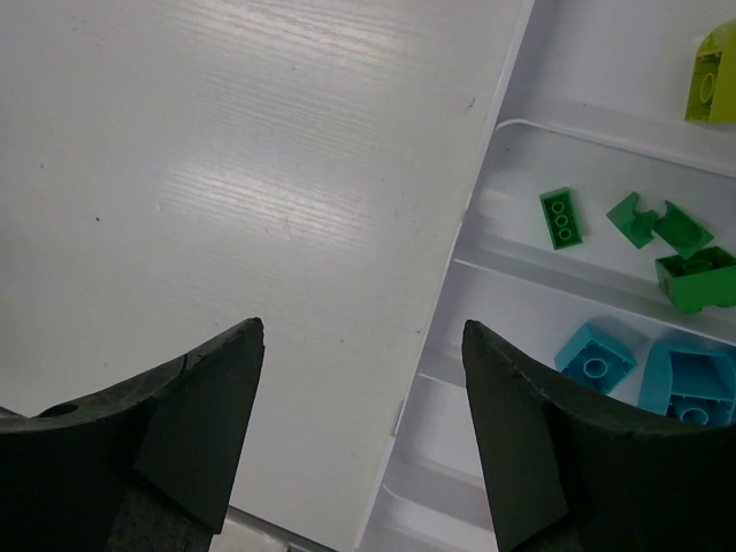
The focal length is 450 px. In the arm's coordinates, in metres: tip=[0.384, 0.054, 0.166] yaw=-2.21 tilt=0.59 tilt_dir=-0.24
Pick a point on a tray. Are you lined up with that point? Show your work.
Tray: at (598, 56)
Spot straight below the gripper: (432, 226)
Offset right in the picture ≈ 0.084 m
Offset up in the picture ≈ 0.096 m
Picture right, in the arm's axes = (cos(yaw), sin(yaw)) = (cos(-2.21), sin(-2.21)) = (-0.597, -0.803)
Picture up, in the arm's axes = (-sin(yaw), cos(yaw)) = (0.803, -0.597)
Move = offset right * picture right + offset up * picture up = 0.084 * (-0.597, -0.803) + 0.096 * (0.803, -0.597) = (0.027, -0.125) m
New position = tip + move = (0.384, 0.054) + (0.027, -0.125) = (0.411, -0.071) m
Distance to move = sqrt(0.027^2 + (-0.125)^2) = 0.128 m
Lined up (within 0.02 m)? 0.128 >= 0.02, so no
